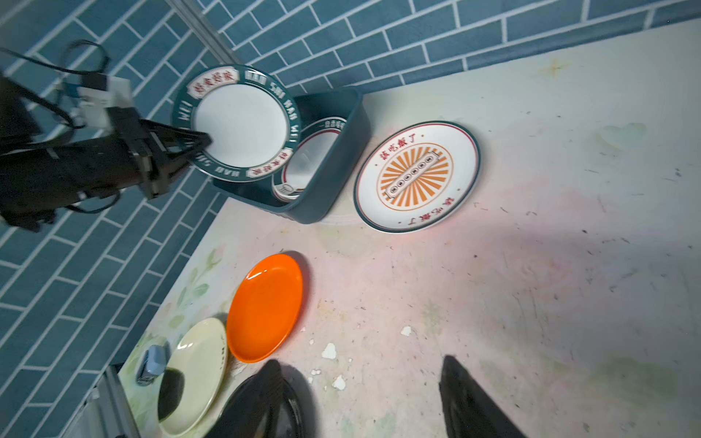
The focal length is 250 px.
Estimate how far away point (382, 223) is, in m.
0.338
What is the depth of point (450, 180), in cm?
32.5
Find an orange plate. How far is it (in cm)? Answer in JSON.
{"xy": [264, 312], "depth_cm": 38.3}
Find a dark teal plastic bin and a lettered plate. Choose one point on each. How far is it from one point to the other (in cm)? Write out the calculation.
Dark teal plastic bin: pixel (339, 102), depth ≈ 47.5 cm
Lettered plate: pixel (417, 177), depth ≈ 35.7 cm
Offset across the image ≈ 19.8 cm
Depth offset = 47.5 − 35.7 = 11.8 cm
Distance = √(offset across the image² + depth offset²) = √(19.8² + 11.8²) = 23.0 cm
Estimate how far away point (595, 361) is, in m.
0.188
